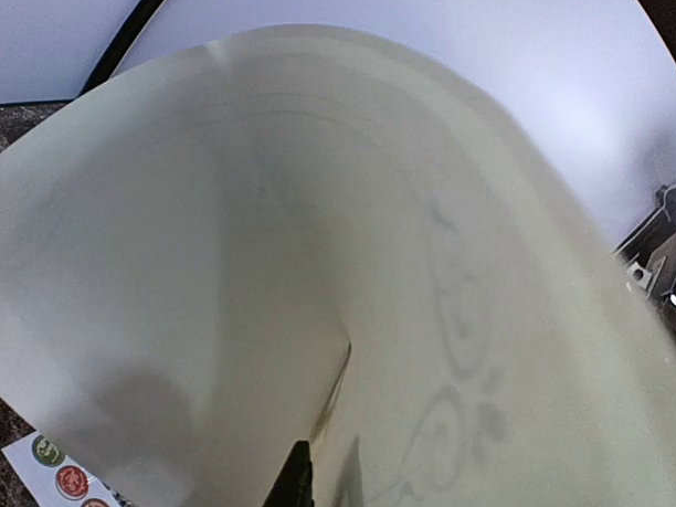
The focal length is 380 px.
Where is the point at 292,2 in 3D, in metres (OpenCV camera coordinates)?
(-0.078, -0.443, 0.568)

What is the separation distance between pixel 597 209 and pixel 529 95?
0.26 metres

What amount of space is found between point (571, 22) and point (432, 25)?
0.874 ft

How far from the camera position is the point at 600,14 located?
0.49 meters

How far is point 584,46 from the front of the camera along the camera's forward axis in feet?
1.70

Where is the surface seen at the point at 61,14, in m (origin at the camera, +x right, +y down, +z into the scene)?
(-0.451, -0.394, 0.419)

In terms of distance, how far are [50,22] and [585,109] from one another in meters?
0.94

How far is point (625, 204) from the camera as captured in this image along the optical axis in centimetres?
60.2

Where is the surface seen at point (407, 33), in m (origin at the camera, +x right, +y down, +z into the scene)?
(0.120, -0.373, 0.565)

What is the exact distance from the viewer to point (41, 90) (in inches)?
20.08

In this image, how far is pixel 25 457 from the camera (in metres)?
0.21

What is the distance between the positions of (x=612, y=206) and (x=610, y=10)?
0.38 meters

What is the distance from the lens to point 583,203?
617 mm

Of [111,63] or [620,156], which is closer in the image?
[620,156]

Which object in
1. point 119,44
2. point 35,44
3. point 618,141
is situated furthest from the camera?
point 119,44

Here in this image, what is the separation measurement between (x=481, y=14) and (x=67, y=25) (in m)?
0.71

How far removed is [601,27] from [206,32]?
0.74 metres

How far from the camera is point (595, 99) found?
548 mm

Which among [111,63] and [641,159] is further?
[111,63]

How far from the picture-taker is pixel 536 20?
1.700 ft

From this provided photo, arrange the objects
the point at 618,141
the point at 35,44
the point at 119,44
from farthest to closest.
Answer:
the point at 119,44 > the point at 618,141 > the point at 35,44

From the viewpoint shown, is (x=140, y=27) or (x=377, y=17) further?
(x=140, y=27)

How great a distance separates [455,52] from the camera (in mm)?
565
